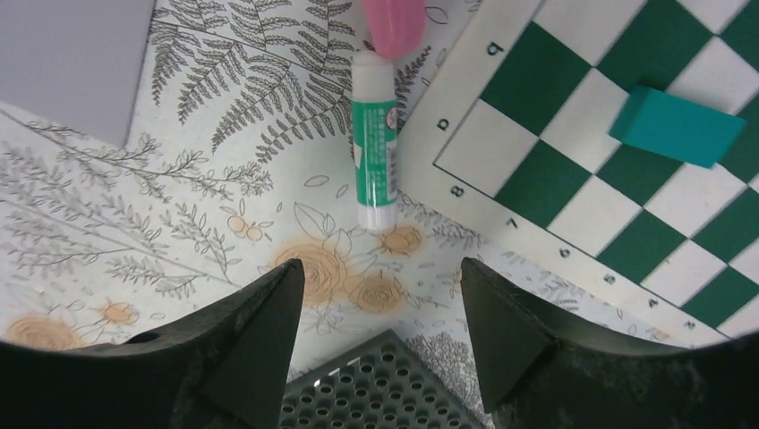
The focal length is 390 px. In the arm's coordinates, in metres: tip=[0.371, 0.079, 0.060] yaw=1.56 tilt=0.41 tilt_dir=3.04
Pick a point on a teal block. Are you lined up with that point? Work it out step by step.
Teal block: at (668, 125)
Going straight down, the gripper lands at: (378, 222)
Gap right in the image ~ 0.130 m
Gap up in the image ~ 0.042 m
Image right, in the arm's axes = (cos(yaw), sin(yaw)) = (cos(1.56), sin(1.56)) = (0.011, 1.000)
Image up, in the arm's axes = (-sin(yaw), cos(yaw)) = (-1.000, 0.011)
Move = gap right * image right + gap up * image up = 0.130 * (0.011, 1.000) + 0.042 * (-1.000, 0.011) = (-0.041, 0.130) m
New position = tip + move = (0.371, 0.079) + (-0.041, 0.130) = (0.330, 0.209) m
Length of the move = sqrt((-0.041)**2 + 0.130**2) = 0.136 m
Lined up (within 0.02 m)? 0.136 >= 0.02, so no
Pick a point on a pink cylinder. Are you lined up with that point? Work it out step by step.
Pink cylinder: at (396, 18)
Going straight down, the gripper lands at: (378, 222)
Gap right in the image ~ 0.008 m
Gap up in the image ~ 0.085 m
Image right, in the arm's axes = (cos(yaw), sin(yaw)) = (cos(1.56), sin(1.56)) = (0.011, 1.000)
Image up, in the arm's axes = (-sin(yaw), cos(yaw)) = (-1.000, 0.011)
Move = gap right * image right + gap up * image up = 0.008 * (0.011, 1.000) + 0.085 * (-1.000, 0.011) = (-0.085, 0.009) m
New position = tip + move = (0.371, 0.079) + (-0.085, 0.009) = (0.286, 0.088) m
Length of the move = sqrt((-0.085)**2 + 0.009**2) = 0.085 m
Lined up (within 0.02 m)? 0.085 >= 0.02, so no
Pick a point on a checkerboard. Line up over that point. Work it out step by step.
Checkerboard: at (634, 221)
Going straight down, the gripper lands at: (378, 222)
Gap right in the image ~ 0.139 m
Gap up in the image ~ -0.012 m
Image right, in the arm's axes = (cos(yaw), sin(yaw)) = (cos(1.56), sin(1.56)) = (0.011, 1.000)
Image up, in the arm's axes = (-sin(yaw), cos(yaw)) = (-1.000, 0.011)
Move = gap right * image right + gap up * image up = 0.139 * (0.011, 1.000) + (-0.012) * (-1.000, 0.011) = (0.014, 0.139) m
New position = tip + move = (0.371, 0.079) + (0.014, 0.139) = (0.385, 0.218) m
Length of the move = sqrt(0.014**2 + 0.139**2) = 0.140 m
Lined up already (within 0.02 m)? 0.140 >= 0.02, so no
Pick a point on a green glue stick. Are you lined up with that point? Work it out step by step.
Green glue stick: at (375, 111)
Going straight down, the gripper lands at: (378, 222)
Gap right in the image ~ -0.001 m
Gap up in the image ~ 0.051 m
Image right, in the arm's axes = (cos(yaw), sin(yaw)) = (cos(1.56), sin(1.56)) = (0.011, 1.000)
Image up, in the arm's axes = (-sin(yaw), cos(yaw)) = (-1.000, 0.011)
Move = gap right * image right + gap up * image up = -0.001 * (0.011, 1.000) + 0.051 * (-1.000, 0.011) = (-0.051, 0.000) m
New position = tip + move = (0.371, 0.079) + (-0.051, 0.000) = (0.320, 0.079) m
Length of the move = sqrt((-0.051)**2 + 0.000**2) = 0.051 m
Lined up (within 0.02 m)? 0.051 >= 0.02, so no
